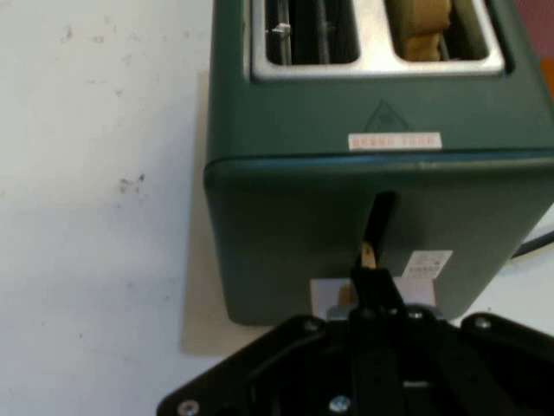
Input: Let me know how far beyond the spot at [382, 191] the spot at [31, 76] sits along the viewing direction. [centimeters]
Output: 23.8 cm
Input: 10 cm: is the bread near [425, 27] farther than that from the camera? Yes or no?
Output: yes
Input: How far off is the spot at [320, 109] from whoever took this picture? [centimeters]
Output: 18.3 cm
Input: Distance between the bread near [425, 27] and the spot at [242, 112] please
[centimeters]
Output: 8.1 cm
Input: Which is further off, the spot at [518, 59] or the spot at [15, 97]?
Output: the spot at [15, 97]
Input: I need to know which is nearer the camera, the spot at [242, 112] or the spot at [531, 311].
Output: the spot at [242, 112]
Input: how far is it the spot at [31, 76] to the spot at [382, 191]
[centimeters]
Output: 34.5 cm
